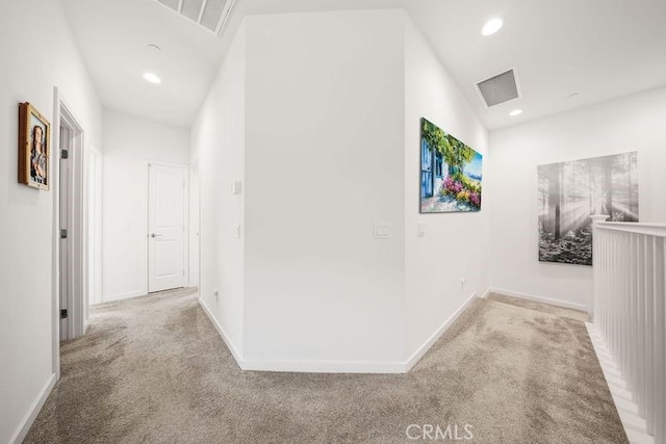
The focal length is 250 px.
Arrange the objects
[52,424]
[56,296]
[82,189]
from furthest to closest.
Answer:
[82,189] → [56,296] → [52,424]

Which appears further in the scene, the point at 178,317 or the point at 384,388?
the point at 178,317

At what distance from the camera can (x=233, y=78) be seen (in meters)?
2.16

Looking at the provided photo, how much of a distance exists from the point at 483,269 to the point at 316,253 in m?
3.14

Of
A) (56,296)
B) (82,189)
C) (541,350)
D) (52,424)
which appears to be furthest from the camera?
(82,189)

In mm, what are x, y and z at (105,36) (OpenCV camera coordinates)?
(-2041, -1663, 2205)

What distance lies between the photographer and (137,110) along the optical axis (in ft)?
11.8

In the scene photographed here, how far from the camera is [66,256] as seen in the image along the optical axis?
97.7 inches

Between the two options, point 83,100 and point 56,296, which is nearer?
point 56,296

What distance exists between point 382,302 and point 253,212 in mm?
1207

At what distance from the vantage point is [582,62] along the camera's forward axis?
2.41m

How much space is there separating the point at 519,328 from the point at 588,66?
2.77m

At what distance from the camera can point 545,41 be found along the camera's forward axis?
2139 millimetres

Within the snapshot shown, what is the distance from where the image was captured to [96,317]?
2.93m

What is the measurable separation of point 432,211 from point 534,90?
214 cm

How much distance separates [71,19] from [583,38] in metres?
4.30

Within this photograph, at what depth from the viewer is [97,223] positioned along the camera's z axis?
3.43 metres

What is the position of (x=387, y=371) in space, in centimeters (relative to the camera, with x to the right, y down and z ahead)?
(41, 114, 186)

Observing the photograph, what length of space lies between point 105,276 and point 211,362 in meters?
2.76

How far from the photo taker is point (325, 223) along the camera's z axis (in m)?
1.88

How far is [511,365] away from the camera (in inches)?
78.1

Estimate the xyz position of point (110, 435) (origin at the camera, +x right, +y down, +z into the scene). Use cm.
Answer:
(-121, 116, 134)

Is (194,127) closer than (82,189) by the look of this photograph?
No
